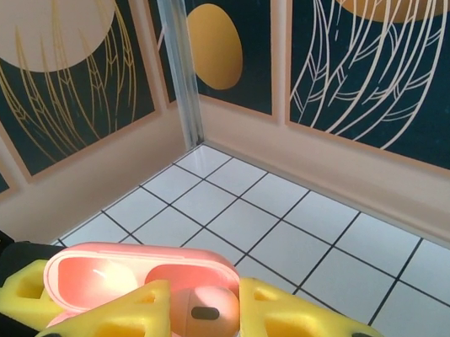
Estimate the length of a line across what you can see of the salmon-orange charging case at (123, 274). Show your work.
True span ≈ 5.6 cm
Edge pixels: (44, 285), (226, 261)
Span in pixels = sqrt((226 - 44)^2 + (285 - 261)^2) = 184 px
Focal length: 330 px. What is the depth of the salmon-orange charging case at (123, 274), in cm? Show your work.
Distance from the camera = focal length * true span / span in pixels = 330 * 5.6 / 184 = 10.0 cm
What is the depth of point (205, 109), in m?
0.827
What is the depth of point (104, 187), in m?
0.747
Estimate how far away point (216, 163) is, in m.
0.767
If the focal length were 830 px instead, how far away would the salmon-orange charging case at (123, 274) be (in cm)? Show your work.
Distance from the camera = focal length * true span / span in pixels = 830 * 5.6 / 184 = 25.3 cm
